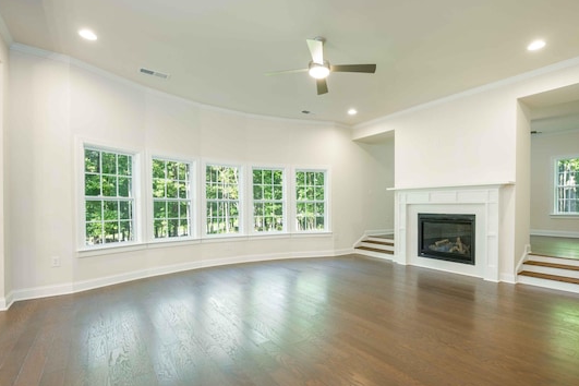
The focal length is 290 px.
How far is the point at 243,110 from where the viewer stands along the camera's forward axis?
6330mm

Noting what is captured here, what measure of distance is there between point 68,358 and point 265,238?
4.43 m

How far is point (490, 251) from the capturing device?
4.69m

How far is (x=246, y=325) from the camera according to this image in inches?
119

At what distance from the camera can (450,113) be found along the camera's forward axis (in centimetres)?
542

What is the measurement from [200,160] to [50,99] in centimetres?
234

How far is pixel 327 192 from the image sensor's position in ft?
23.8

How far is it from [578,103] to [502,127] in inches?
81.9

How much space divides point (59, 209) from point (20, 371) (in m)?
2.51

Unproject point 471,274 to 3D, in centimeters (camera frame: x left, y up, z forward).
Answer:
(-325, -145, 495)

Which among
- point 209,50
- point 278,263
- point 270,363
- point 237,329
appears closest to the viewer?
point 270,363

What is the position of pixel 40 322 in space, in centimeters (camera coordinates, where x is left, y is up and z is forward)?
(264, -139, 323)

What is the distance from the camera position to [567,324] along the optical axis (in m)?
2.84

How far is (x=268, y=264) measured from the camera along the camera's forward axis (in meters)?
6.16

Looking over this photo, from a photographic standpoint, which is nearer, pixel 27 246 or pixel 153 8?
pixel 153 8

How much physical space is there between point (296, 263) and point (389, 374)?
13.8ft

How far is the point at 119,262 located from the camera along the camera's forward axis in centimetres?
481

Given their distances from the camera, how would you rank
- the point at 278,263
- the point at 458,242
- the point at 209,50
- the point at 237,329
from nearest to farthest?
the point at 237,329
the point at 209,50
the point at 458,242
the point at 278,263

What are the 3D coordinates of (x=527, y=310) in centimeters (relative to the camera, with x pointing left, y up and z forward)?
(-286, -141, 328)

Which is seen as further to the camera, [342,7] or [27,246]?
[27,246]

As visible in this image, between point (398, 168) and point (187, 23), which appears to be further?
point (398, 168)

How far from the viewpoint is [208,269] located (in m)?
5.67

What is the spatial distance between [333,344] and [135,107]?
4.78 m
